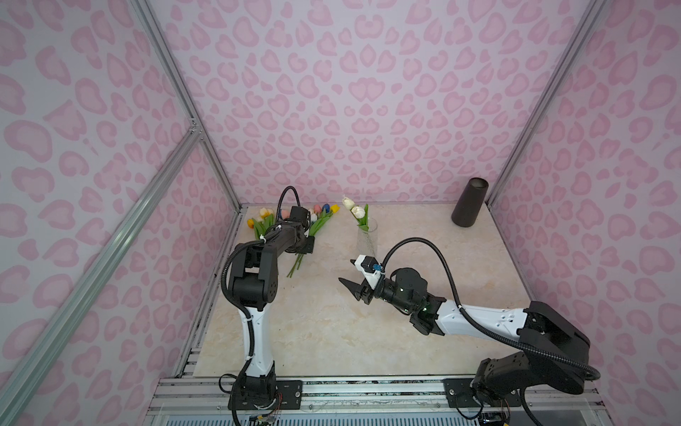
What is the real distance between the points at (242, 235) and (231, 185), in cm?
22.9
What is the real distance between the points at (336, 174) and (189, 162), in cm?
54.7
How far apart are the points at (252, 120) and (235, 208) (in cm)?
45.2
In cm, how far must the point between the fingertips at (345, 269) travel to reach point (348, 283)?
5.9
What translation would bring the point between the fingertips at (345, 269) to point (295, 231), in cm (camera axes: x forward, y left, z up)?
2.9, 14.5, 10.6
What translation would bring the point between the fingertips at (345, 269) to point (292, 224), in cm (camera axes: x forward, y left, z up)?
3.1, 15.5, 12.9
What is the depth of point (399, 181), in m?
1.18
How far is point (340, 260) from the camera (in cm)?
103.7
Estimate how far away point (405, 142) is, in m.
1.04
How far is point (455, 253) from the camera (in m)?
1.06
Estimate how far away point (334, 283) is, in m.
0.98
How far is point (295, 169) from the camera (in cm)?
111.7
